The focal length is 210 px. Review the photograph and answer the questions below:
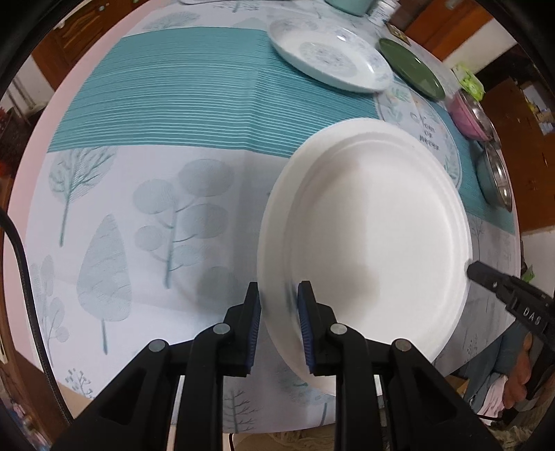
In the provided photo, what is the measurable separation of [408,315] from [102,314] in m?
0.271

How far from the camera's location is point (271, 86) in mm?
189

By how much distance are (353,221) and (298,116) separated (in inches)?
4.77

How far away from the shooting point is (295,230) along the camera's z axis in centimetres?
13.4

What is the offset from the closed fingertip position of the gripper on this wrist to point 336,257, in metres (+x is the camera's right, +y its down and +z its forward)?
(0.043, -0.019, 0.017)

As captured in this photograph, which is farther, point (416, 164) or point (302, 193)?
point (416, 164)

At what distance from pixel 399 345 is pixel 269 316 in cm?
7.4

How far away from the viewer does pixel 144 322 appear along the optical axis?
13.7 centimetres

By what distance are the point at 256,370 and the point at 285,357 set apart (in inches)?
2.04

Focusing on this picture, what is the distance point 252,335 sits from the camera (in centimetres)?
7.9

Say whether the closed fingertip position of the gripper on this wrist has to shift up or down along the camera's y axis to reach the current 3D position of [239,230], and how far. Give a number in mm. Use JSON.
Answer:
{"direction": "up", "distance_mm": 38}

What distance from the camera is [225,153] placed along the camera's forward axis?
0.169 metres

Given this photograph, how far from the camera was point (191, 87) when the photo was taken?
170mm

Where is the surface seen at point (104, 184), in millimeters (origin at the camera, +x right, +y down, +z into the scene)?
(-154, -46, 141)

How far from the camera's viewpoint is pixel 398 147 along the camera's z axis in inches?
5.90

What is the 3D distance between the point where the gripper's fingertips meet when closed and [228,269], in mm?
46

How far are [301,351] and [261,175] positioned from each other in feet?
0.448

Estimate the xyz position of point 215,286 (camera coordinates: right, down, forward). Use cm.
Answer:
(-4.6, 3.9, 15.4)

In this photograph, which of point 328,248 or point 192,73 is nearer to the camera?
point 328,248

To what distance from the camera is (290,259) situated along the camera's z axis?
0.431ft

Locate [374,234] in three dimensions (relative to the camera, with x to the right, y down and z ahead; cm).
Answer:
(7.8, 0.0, 15.7)

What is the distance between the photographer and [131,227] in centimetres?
14.5

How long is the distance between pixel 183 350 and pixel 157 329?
0.313 feet

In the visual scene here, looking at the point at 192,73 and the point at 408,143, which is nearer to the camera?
the point at 408,143

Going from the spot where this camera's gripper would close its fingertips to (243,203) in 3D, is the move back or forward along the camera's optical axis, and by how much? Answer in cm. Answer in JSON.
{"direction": "forward", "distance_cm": 3.6}
